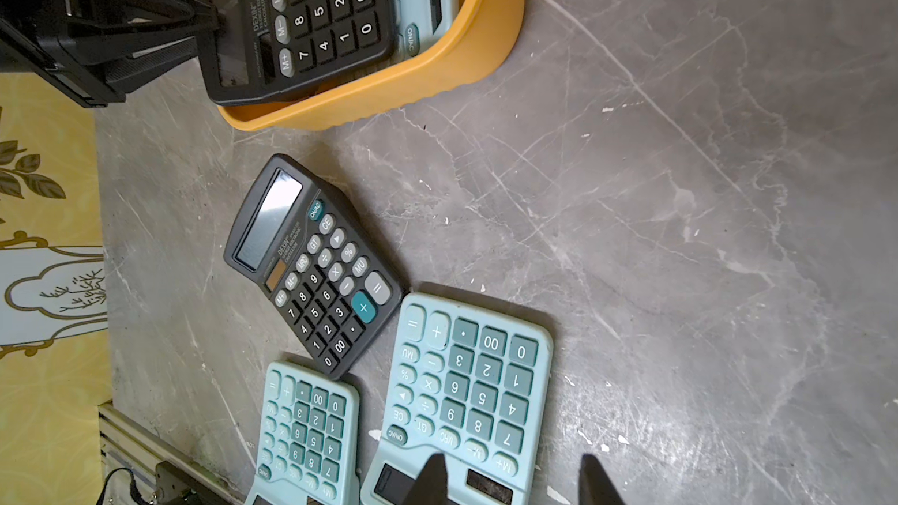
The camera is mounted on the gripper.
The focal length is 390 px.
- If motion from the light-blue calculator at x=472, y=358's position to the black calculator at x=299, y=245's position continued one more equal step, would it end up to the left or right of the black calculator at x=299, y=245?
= left
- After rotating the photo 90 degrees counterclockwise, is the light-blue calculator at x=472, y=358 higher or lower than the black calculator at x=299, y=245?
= higher
